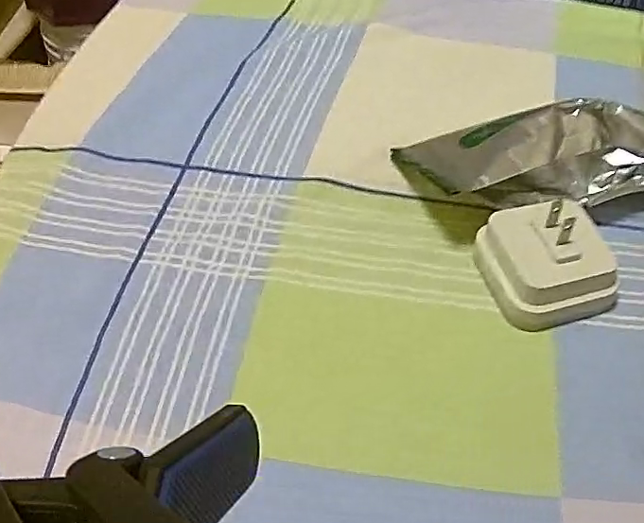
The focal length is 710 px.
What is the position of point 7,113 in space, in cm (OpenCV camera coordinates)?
(-37.8, -16.8, 76.6)

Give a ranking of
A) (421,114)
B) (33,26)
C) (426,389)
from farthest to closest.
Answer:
(33,26) > (421,114) > (426,389)

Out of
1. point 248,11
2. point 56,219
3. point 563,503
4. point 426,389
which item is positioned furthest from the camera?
point 248,11

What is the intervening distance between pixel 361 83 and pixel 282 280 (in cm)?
17.6

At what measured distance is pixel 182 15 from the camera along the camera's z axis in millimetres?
529

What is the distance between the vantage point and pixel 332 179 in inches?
16.10

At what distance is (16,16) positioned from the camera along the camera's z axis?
1.164 m

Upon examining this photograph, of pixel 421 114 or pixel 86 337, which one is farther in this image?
pixel 421 114

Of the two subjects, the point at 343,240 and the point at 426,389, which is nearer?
the point at 426,389

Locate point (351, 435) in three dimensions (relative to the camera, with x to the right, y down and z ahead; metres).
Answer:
(0.011, 0.075, 0.302)

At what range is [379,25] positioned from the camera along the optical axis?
51.9 cm

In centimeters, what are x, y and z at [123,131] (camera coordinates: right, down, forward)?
(-13.0, -8.1, 43.9)

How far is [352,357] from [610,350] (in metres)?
0.127

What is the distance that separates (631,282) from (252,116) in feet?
0.828

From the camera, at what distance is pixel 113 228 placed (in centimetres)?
38.6

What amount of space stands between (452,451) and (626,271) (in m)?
0.149

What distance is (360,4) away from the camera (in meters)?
0.540

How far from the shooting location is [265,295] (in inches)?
13.96

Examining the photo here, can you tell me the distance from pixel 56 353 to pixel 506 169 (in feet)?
0.813

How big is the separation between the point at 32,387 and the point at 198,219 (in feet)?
0.429

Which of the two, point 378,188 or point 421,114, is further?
point 421,114

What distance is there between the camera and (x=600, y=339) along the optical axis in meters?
0.331

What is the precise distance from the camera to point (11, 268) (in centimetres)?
36.7
